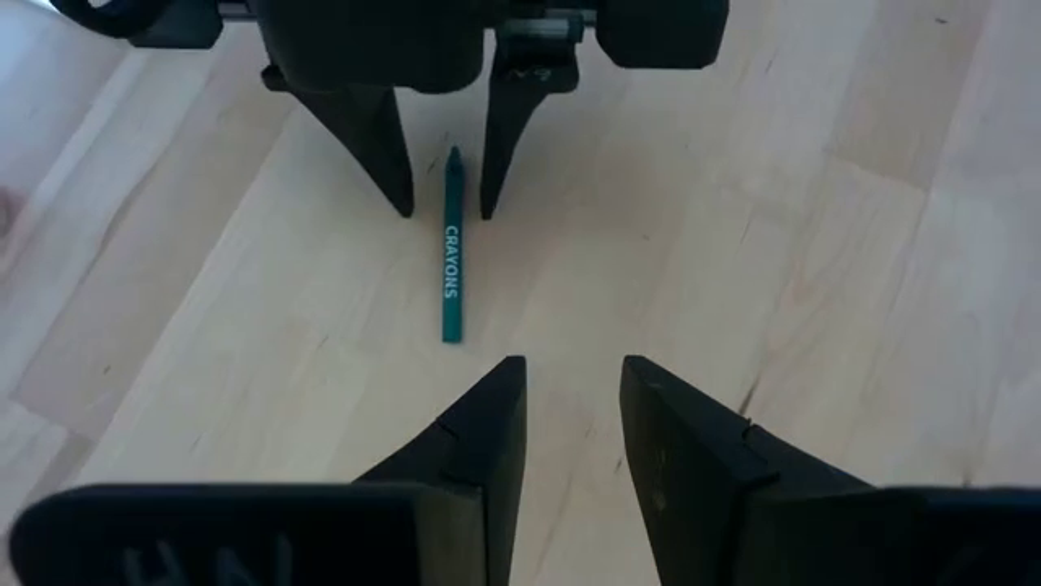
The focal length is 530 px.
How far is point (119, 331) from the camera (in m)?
0.233
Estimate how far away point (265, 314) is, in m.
0.232
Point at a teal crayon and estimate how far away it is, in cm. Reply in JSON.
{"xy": [452, 170], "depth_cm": 24.2}
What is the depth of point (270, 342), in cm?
22.9
